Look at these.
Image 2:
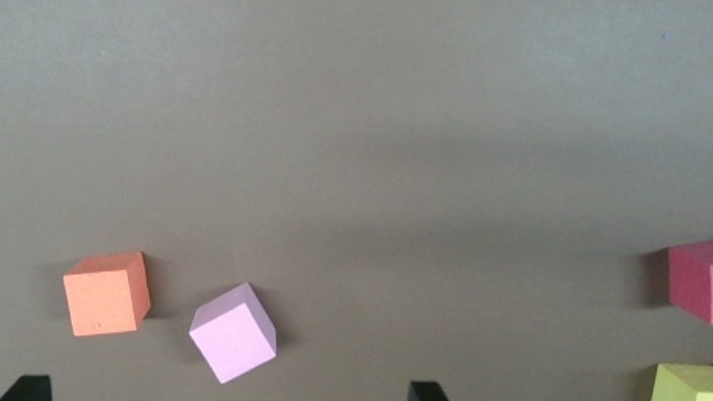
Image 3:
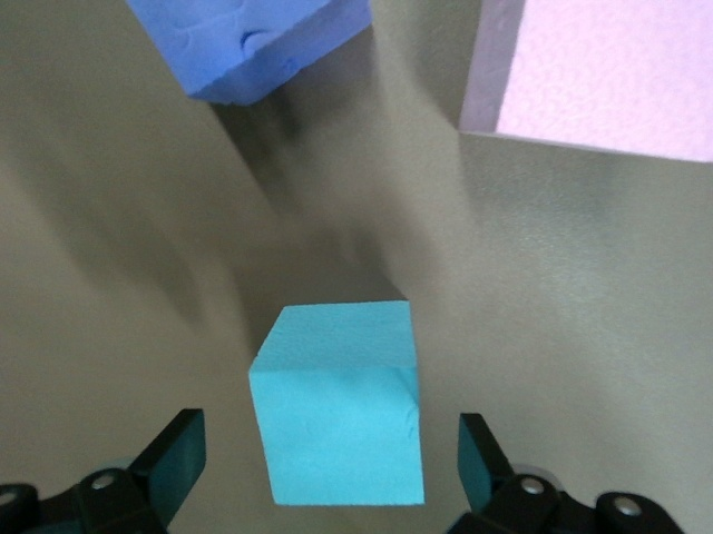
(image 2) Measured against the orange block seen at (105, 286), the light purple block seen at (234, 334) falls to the right in the image.
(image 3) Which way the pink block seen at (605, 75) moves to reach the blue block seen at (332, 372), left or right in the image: left.
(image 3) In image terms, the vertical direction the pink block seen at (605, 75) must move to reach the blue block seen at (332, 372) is down.
